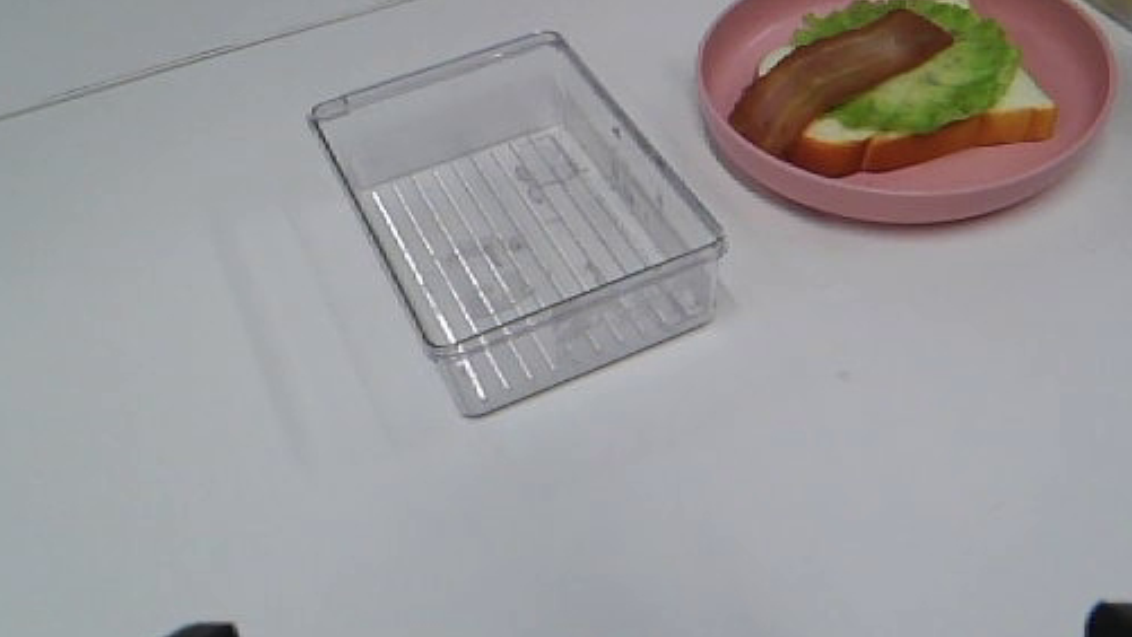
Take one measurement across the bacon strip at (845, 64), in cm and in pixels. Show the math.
Actual span ≈ 11.5 cm
Opposite edges: (742, 132), (920, 16)
Apparent span = √((920 − 742)² + (132 − 16)²) = 212 px
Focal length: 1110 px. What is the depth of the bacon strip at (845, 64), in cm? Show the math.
Depth = focal length × actual span / apparent span = 1110 × 11.5 / 212 = 60.2 cm
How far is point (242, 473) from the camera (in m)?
0.458
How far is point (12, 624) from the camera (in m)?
0.417
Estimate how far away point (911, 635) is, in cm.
39.4
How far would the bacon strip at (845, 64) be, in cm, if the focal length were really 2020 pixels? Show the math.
Depth = focal length × actual span / apparent span = 2020 × 11.5 / 212 = 109.6 cm
